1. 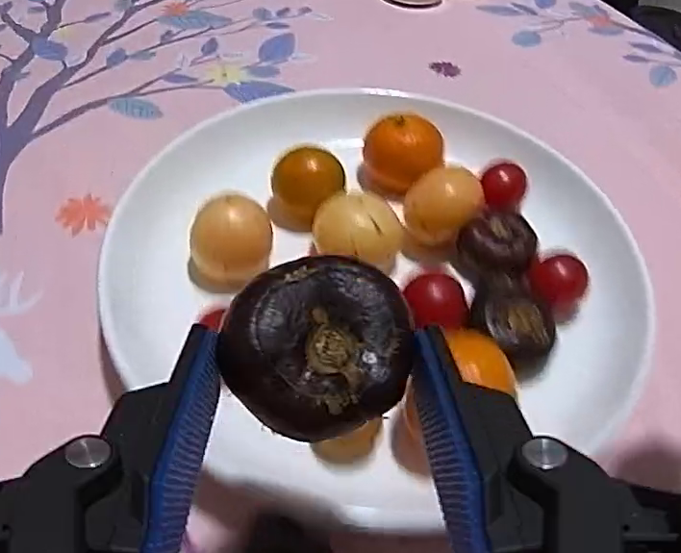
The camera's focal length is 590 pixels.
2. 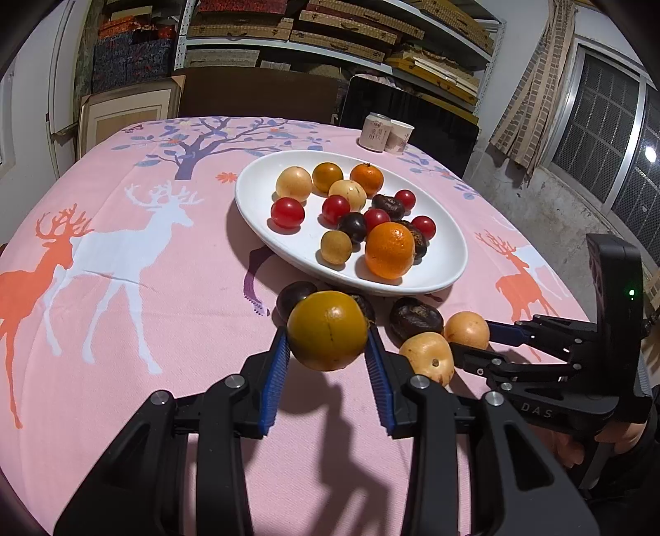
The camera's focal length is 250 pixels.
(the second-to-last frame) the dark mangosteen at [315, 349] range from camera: 117 millimeters
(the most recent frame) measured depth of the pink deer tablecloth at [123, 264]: 161 millimeters
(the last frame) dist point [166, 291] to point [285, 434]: 128 millimeters
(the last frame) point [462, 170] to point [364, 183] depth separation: 1254 millimeters
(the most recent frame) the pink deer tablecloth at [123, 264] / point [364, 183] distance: 285 millimeters
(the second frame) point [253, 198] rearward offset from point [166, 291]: 82 millimeters
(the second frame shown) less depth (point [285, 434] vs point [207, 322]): point [285, 434]
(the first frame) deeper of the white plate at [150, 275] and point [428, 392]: the white plate at [150, 275]
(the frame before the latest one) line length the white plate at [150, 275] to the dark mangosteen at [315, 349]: 169 millimeters
